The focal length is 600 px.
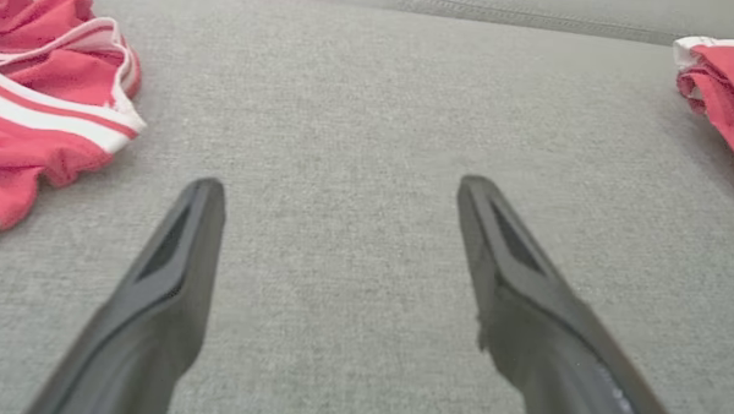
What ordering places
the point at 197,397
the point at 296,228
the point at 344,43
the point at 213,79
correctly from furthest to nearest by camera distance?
the point at 344,43 → the point at 213,79 → the point at 296,228 → the point at 197,397

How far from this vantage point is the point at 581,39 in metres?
0.444

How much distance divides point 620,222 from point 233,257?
0.160m

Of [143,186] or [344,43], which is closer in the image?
[143,186]

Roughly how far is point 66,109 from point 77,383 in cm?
18.3

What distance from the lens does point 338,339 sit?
188 millimetres

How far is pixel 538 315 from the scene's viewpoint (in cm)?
7.8

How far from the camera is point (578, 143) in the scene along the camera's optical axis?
297mm

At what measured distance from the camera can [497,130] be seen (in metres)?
0.294

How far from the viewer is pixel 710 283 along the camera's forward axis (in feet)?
0.775

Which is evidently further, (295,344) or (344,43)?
(344,43)

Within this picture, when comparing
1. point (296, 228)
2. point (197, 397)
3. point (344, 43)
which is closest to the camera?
point (197, 397)

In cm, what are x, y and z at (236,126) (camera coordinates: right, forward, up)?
(-5.7, 25.8, 3.5)

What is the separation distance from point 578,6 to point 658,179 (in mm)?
419

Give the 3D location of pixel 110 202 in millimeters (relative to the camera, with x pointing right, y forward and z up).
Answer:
(-92, 211, 1)

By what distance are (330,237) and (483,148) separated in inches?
3.86

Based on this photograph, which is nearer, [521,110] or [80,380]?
[80,380]

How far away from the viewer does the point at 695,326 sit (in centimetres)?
21.9

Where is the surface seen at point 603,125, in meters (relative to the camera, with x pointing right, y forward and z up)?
(0.124, 0.317, 0.043)

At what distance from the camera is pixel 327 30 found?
36.6 cm

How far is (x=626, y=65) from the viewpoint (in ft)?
1.321

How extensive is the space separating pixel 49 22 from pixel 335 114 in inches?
5.71

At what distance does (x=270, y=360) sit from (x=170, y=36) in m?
0.216
